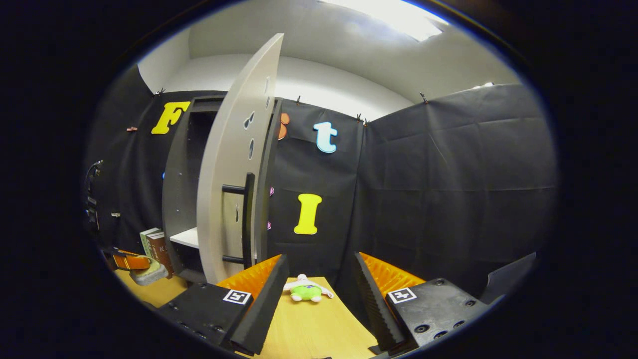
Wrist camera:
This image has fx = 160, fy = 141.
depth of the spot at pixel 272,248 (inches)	29.9
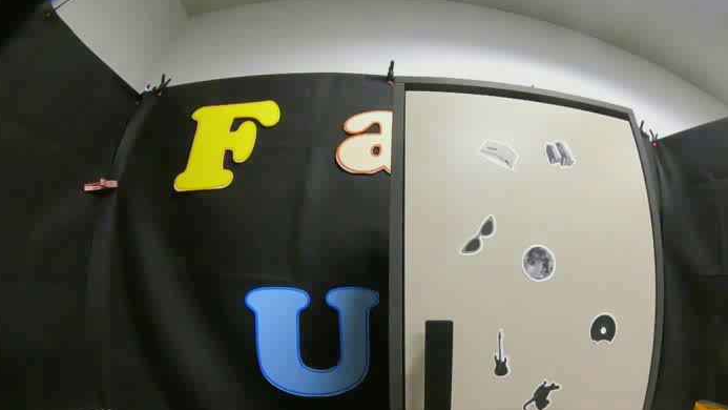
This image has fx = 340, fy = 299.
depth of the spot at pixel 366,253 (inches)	32.3
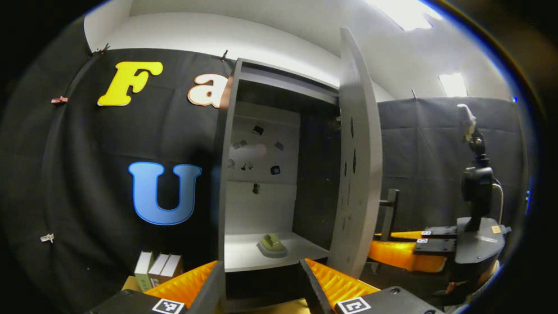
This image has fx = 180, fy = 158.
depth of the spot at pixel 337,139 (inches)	23.3
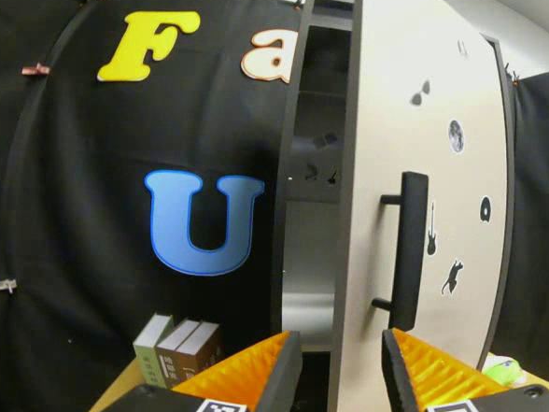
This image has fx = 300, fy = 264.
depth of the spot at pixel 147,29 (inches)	29.1
